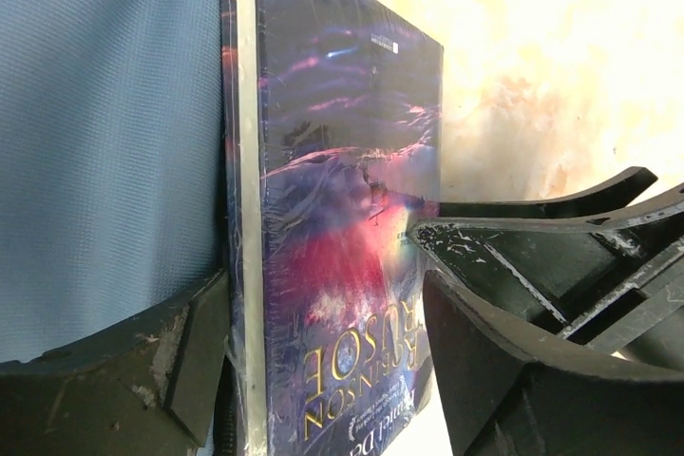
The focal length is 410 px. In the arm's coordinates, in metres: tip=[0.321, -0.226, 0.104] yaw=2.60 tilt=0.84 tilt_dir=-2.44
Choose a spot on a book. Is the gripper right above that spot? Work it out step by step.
Book: pixel (334, 66)
Spot straight below the gripper: (323, 279)
Error right in the image: about 0.006 m
Error up in the image: about 0.079 m
Image right, in the arm's axes = (cos(yaw), sin(yaw)) = (cos(2.60), sin(2.60)) = (-0.857, 0.516)
Image up, in the arm's axes = (-sin(yaw), cos(yaw)) = (-0.516, -0.857)
Move = error right * image right + error up * image up = 0.006 * (-0.857, 0.516) + 0.079 * (-0.516, -0.857) = (-0.046, -0.065) m
New position = tip + move = (0.321, -0.226) + (-0.046, -0.065) = (0.275, -0.291) m
Distance to move = sqrt((-0.046)^2 + (-0.065)^2) = 0.080 m
Lined up (within 0.02 m)? 0.080 >= 0.02, so no
